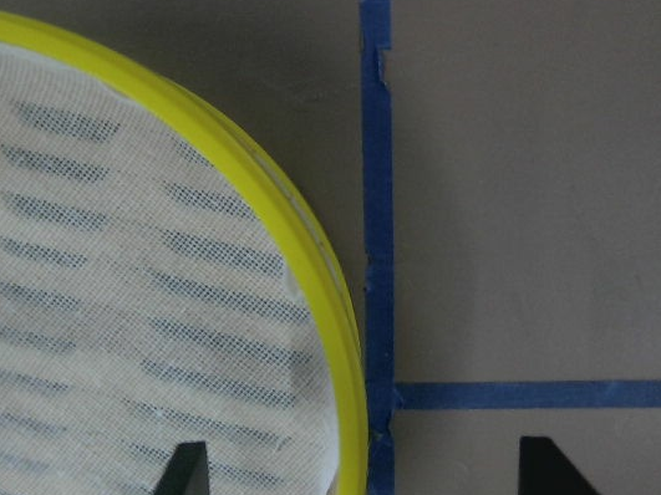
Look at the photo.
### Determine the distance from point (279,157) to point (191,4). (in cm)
The straight-line distance between point (279,157) and point (191,4) is 5.7 centimeters.

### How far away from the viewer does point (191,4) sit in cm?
In this image, the depth of point (191,4) is roughly 18.9 centimeters.

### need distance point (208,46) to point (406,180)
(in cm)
Between point (208,46) and point (406,180), the distance is 7.9 centimeters.

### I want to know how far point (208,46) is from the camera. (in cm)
The distance from the camera to point (208,46) is 19.1 centimeters.

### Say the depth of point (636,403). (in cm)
Point (636,403) has a depth from the camera of 20.4 centimeters.

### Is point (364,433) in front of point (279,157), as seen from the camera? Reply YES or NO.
YES

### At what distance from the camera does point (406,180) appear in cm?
The camera is separated from point (406,180) by 19.5 centimeters.

